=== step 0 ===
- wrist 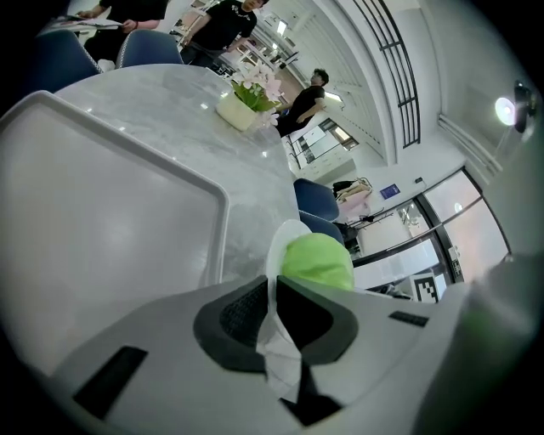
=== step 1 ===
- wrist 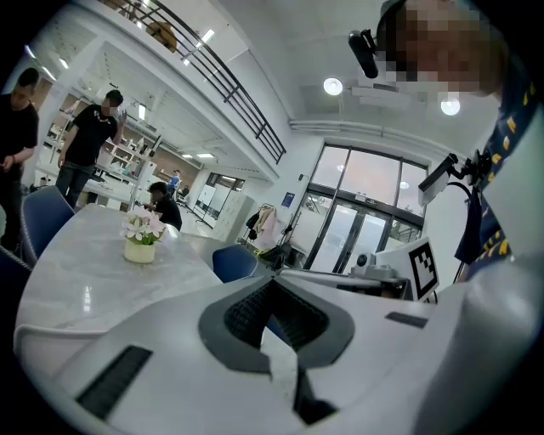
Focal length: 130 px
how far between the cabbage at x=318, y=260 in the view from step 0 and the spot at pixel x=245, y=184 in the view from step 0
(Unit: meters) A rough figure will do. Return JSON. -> {"answer_m": 0.2}
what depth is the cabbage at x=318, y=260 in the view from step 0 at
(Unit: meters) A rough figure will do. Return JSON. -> {"answer_m": 0.1}
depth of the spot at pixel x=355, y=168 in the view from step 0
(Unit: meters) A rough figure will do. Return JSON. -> {"answer_m": 3.3}
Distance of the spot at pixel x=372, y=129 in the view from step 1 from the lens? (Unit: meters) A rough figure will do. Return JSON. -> {"answer_m": 2.7}
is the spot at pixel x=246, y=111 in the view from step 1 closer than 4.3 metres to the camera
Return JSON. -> {"answer": true}
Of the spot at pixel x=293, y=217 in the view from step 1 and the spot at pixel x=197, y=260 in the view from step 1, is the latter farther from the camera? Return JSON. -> {"answer": false}
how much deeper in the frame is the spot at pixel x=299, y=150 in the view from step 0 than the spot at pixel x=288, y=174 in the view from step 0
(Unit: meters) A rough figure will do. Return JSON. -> {"answer_m": 4.4}
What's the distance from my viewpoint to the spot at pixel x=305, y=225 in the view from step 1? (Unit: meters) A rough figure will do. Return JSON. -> {"answer_m": 3.6}
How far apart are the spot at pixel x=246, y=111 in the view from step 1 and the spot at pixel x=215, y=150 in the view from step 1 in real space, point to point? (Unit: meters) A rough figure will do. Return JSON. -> {"answer_m": 1.8}
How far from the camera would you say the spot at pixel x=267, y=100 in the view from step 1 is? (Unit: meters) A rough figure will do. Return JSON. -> {"answer_m": 2.9}
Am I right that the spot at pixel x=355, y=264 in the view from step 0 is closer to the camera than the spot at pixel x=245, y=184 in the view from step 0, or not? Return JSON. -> {"answer": false}
